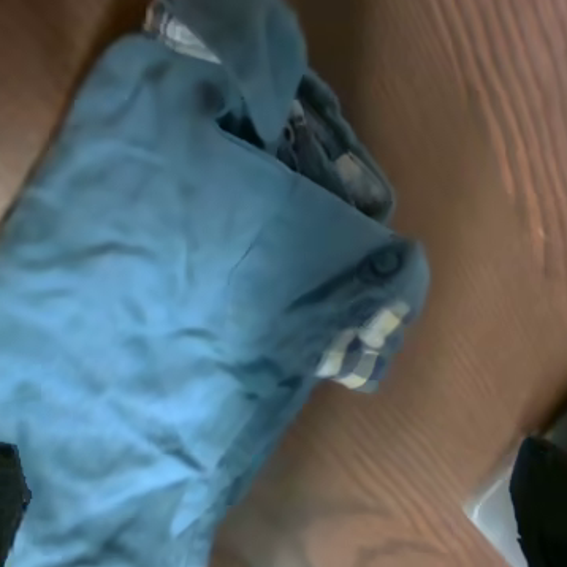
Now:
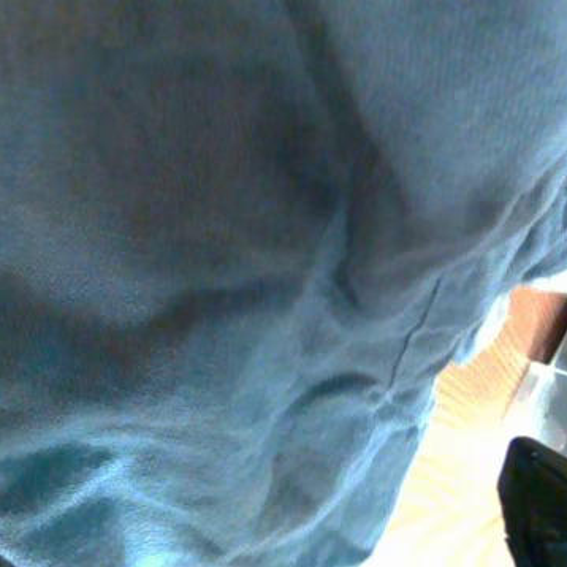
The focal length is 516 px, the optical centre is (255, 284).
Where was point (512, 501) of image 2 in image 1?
on the gripper
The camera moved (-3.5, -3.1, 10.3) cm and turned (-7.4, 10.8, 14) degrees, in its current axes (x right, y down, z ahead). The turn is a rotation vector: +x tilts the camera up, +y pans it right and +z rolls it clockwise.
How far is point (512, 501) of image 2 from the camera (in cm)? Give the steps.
In image 1: it moves with the camera, so can't triangulate
Depth by eye ≈ 9.4 cm
